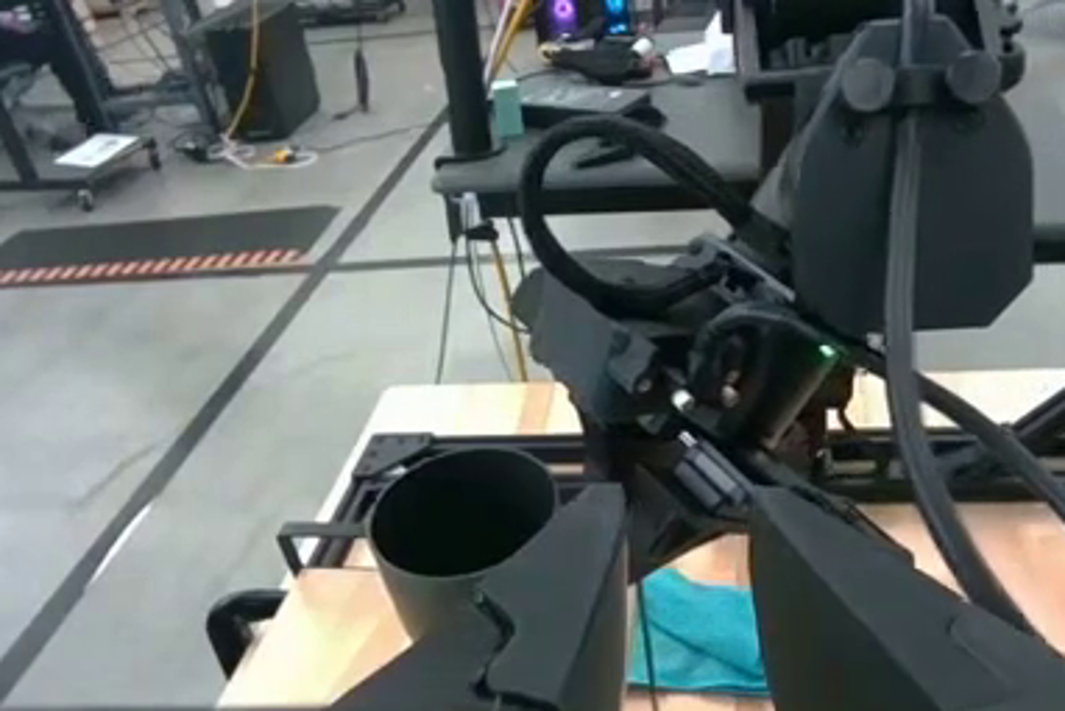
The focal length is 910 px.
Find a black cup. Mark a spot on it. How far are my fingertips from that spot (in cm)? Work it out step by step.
Where the fingertips would meet: pixel (691, 524), depth ≈ 11.0 cm
Black cup: pixel (466, 508), depth ≈ 39.5 cm
Ahead = object depth − fingertip depth = 39.5 − 11.0 = 28.5 cm
Right of the fingertips ≈ -7.1 cm
Down from the fingertips ≈ 4.3 cm
Distance = √(ahead² + right² + down²) = √(28.5² + (-7.1)² + 4.3²) = 29.7 cm
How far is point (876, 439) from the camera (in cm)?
75.6
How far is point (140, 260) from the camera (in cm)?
342.9
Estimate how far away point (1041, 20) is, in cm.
475.2
